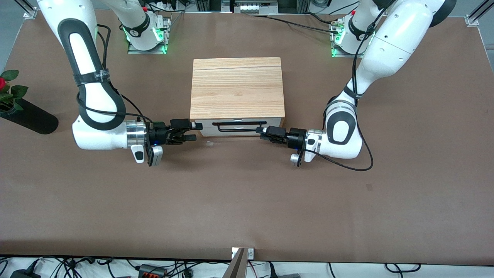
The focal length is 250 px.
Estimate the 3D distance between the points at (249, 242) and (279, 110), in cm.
51.8
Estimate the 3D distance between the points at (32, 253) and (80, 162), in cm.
37.4
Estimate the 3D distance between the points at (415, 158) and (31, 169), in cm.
165.4
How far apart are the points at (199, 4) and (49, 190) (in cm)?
178.8
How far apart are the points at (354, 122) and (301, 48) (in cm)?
65.4
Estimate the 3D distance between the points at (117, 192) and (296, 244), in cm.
75.5
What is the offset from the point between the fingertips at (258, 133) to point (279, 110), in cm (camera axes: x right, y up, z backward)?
7.7, 8.4, -0.1
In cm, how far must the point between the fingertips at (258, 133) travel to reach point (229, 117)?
12.0
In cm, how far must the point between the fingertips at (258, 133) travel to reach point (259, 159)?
19.7
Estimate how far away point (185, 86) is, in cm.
120.7
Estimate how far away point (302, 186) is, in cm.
105.1
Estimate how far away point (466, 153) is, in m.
1.094
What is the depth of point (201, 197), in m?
1.037
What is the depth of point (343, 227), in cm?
99.5
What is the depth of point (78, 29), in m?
0.570
